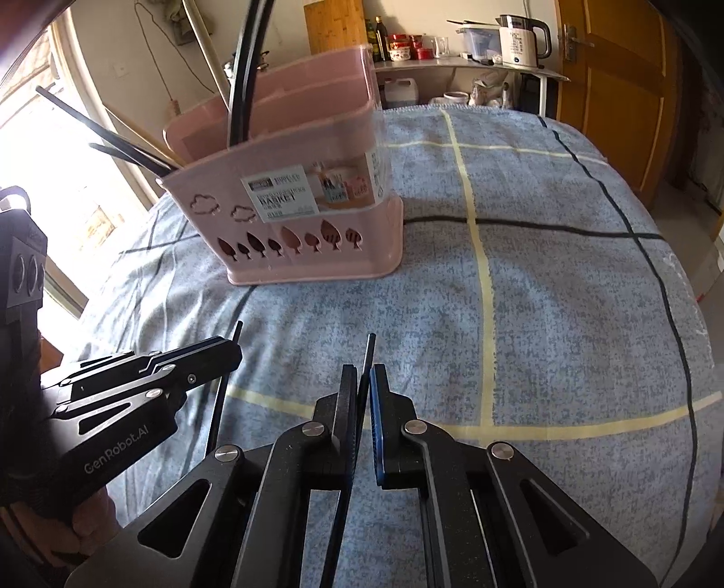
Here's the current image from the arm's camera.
(1) How far from the camera would you say pixel x=330, y=134 is? No need to be exact. Reply in plain English.
Solution: About 4 inches from the camera.
(2) For the log: distance between pixel x=304, y=233 and pixel x=154, y=433? No need to be exact. Reply in plain English.
Solution: Approximately 5 inches.
(3) How far away from the viewer does pixel x=327, y=74 sit? No need to be exact. Reply in plain English.
Solution: Approximately 6 inches.
(4) Q: distance between pixel x=330, y=134 and pixel x=327, y=74? No need to be exact. Reply in plain English.
Solution: Just about 4 inches.
(5) Which one is more in the foreground, pixel x=285, y=224 or pixel x=489, y=371? Reply in plain English.
Solution: Pixel x=489, y=371 is closer to the camera.
(6) From the camera, how far is pixel x=172, y=184? No need to be exact. Reply in plain English.
Solution: Approximately 5 inches.
